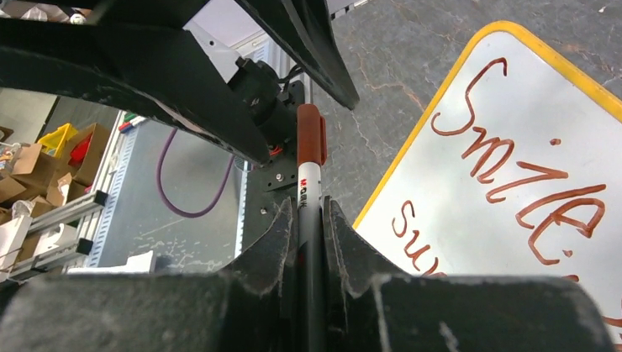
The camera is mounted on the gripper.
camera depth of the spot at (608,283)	6.4 inches.
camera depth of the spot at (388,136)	18.5 inches.
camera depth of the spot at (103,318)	1.3 inches.
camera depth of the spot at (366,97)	20.6 inches.
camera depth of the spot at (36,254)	31.4 inches.
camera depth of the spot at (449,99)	9.9 inches.
